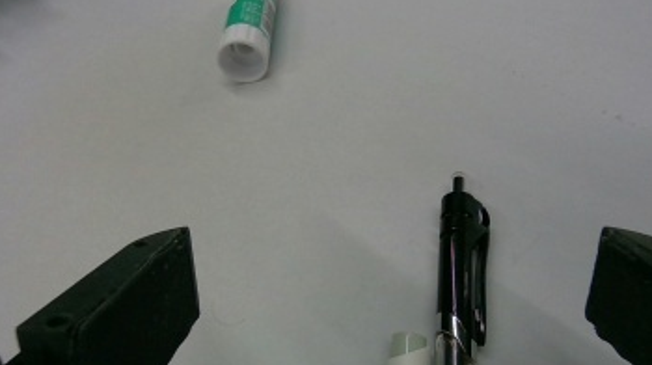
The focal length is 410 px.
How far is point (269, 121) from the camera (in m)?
0.195
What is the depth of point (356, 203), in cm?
15.7
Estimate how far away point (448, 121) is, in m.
0.171
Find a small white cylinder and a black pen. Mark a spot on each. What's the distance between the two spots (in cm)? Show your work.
Small white cylinder: at (244, 47), depth ~ 19.8 cm
Black pen: at (464, 215), depth ~ 13.6 cm
Gap in the image plane ~ 12.2 cm
Depth gap = 19.8 - 13.6 = 6.2 cm
Total distance = sqrt(gap in the image plane**2 + depth gap**2) = sqrt(12.2**2 + 6.2**2) = 13.7 cm
